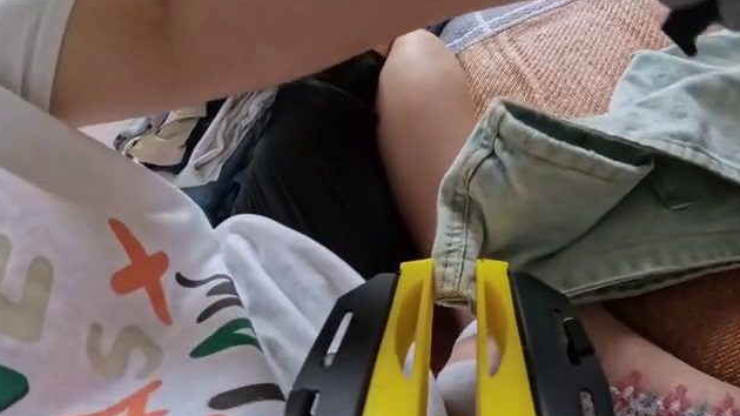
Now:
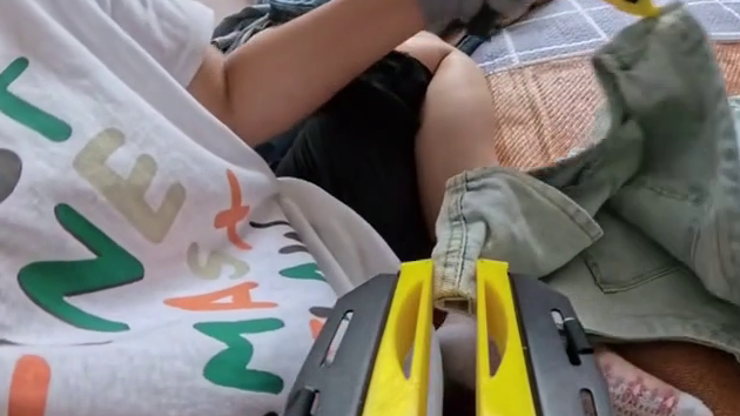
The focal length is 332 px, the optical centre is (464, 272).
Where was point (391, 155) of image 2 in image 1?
[348, 164]
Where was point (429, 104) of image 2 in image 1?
[384, 91]
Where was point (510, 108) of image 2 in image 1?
[491, 80]
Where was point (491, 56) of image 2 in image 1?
[460, 32]
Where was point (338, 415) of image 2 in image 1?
on the gripper
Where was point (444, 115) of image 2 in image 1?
[404, 99]
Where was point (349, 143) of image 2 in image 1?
[295, 163]
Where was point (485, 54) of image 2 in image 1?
[454, 31]
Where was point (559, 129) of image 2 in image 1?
[552, 89]
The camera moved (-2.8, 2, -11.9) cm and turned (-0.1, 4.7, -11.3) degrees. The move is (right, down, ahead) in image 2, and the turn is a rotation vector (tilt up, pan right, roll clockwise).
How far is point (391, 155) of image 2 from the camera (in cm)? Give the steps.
In image 1: (348, 164)
Lens distortion: too large to triangulate
Depth ≈ 47.1 cm
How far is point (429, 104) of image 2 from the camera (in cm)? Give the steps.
In image 1: (384, 91)
Lens distortion: too large to triangulate
Depth ≈ 48.6 cm
